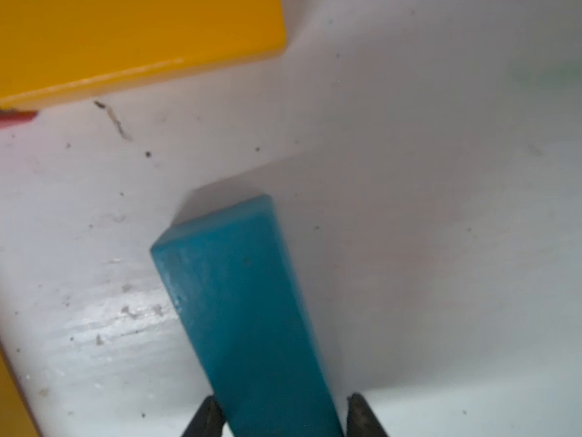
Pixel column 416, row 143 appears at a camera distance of 8.7 cm.
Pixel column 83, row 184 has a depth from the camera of 8.0 cm.
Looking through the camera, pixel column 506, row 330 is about 10.5 cm away.
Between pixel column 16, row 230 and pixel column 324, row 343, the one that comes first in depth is pixel column 16, row 230.
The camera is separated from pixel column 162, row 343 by 9.6 cm.
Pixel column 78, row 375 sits 9.6 cm from the camera.
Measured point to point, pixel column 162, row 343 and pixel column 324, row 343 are 4.9 cm apart.
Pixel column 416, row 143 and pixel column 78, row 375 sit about 11.6 cm from each other.
